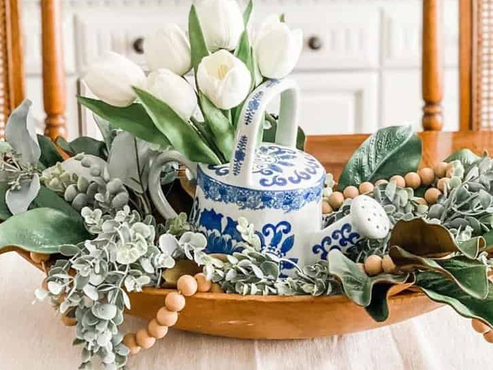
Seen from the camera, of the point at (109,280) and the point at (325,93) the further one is the point at (325,93).
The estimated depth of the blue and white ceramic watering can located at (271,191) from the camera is 1.8 meters.
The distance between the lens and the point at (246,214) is 1.8 meters.
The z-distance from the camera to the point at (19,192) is 1.8 meters.
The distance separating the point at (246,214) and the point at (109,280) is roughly 0.2 meters.
